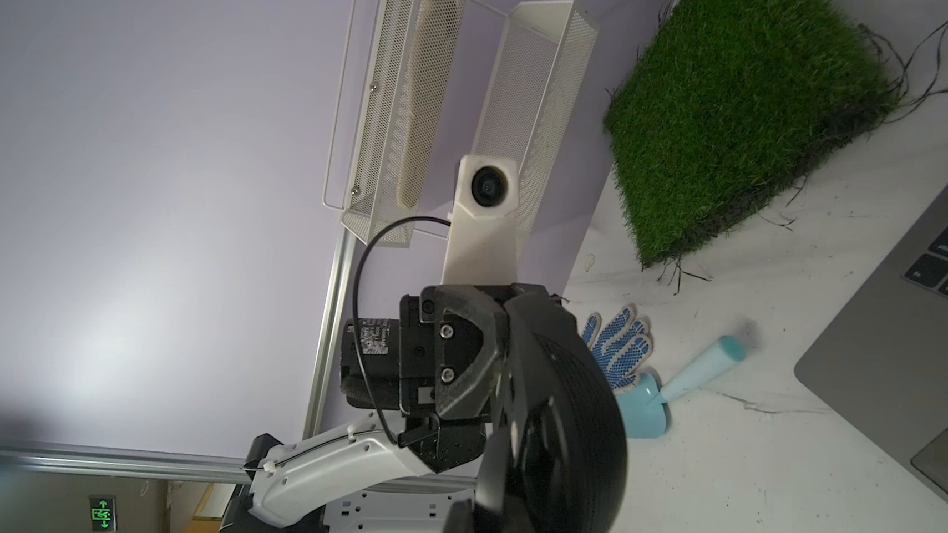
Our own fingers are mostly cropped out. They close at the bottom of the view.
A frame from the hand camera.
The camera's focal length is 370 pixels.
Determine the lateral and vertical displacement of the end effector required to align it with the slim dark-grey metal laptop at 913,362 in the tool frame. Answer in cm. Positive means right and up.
[27.8, -5.1]
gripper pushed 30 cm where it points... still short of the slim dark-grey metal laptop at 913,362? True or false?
False
